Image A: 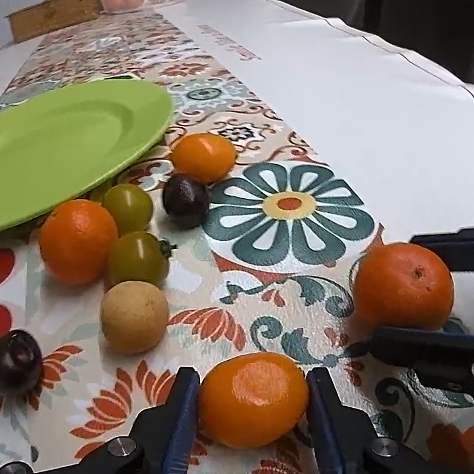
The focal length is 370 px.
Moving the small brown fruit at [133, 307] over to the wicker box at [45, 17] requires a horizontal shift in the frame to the left.
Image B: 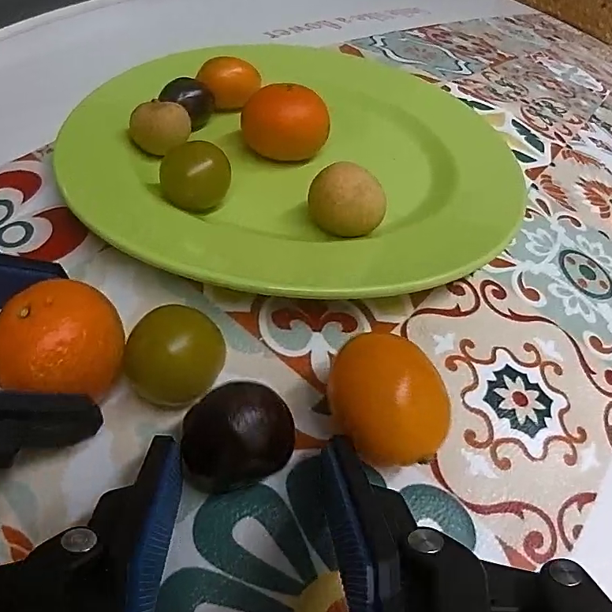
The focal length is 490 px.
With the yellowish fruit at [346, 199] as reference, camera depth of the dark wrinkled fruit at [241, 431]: closer.
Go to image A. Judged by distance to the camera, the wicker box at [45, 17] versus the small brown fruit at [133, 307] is farther.
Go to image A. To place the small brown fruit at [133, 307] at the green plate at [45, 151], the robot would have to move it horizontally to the left in the image.
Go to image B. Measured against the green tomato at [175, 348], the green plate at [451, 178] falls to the right in the image.
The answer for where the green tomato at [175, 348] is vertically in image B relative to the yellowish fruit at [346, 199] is down.
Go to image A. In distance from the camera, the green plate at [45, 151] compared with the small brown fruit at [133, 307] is farther.
